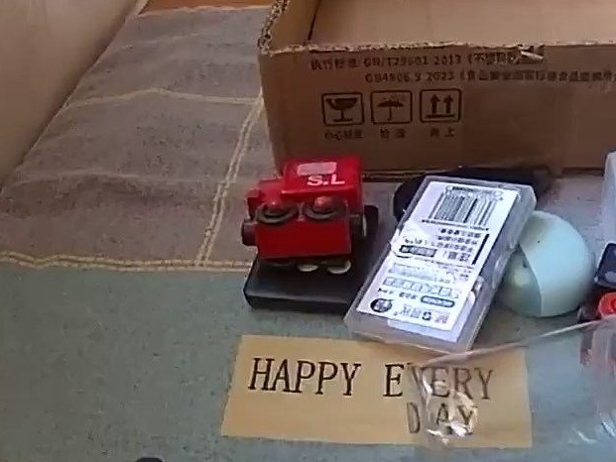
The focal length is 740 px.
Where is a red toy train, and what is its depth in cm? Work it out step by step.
Location: (308, 213)
Edges: (248, 215), (363, 207)
Size in the image = √((363 − 248)² + (215 − 207)²) = 115 px
True size ≈ 5.1 cm
Depth = focal length × true size / size in the image = 740 × 5.1 / 115 = 32.8 cm
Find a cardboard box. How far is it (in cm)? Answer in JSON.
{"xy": [484, 74], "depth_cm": 34.6}
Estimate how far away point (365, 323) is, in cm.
30.4
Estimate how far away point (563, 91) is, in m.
0.354
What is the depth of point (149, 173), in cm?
38.9
